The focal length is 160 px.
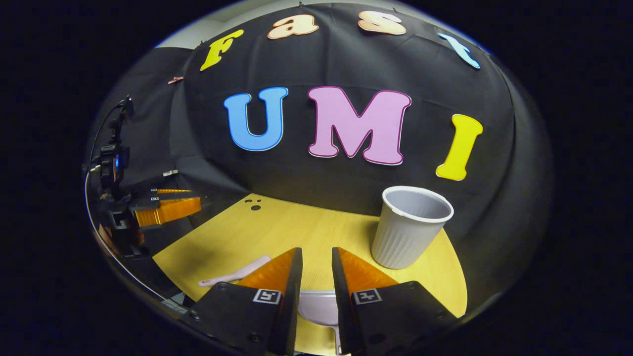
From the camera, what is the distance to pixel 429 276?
0.338m

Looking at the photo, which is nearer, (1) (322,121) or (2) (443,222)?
(2) (443,222)

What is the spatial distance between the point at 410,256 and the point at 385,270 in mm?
104

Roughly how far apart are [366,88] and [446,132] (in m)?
0.327

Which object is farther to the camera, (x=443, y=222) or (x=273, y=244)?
(x=273, y=244)

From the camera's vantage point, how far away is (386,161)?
0.529 meters

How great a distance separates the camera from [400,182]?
55.7 centimetres

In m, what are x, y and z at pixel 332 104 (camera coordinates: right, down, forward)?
(0.049, -0.296, 0.470)

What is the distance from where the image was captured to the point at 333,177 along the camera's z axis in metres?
0.638

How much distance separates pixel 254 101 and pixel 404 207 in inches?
29.47

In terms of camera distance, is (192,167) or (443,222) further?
(192,167)

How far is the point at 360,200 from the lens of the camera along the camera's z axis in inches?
26.11

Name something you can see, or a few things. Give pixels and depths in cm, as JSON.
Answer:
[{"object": "bin", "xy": [410, 225], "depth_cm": 32.3}]

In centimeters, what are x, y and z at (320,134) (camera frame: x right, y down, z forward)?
(1.0, -19.6, 55.0)

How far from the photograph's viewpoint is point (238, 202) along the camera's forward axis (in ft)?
2.638

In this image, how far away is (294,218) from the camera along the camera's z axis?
2.297ft

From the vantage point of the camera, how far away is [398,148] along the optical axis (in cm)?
48.9

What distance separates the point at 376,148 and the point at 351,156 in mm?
100
